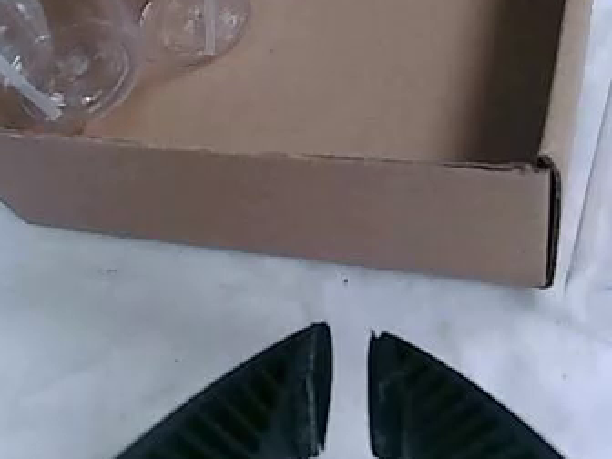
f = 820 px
**Question:** between the spot at x=122, y=295 and the spot at x=217, y=8 which is further from camera
**Answer:** the spot at x=217, y=8

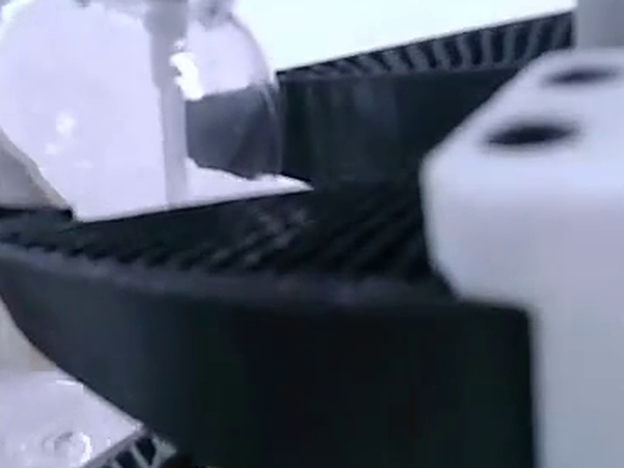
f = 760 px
**Question:** between the spot at x=348, y=116 and the spot at x=385, y=31 which is further from camera
**Answer:** the spot at x=385, y=31

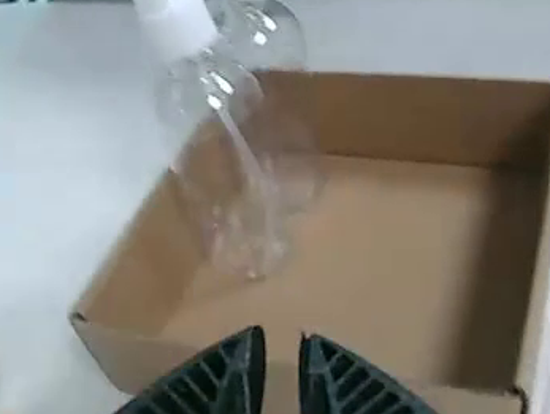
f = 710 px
**Question:** between the spot at x=347, y=191 and the spot at x=263, y=88 which is further from camera
**Answer:** the spot at x=347, y=191

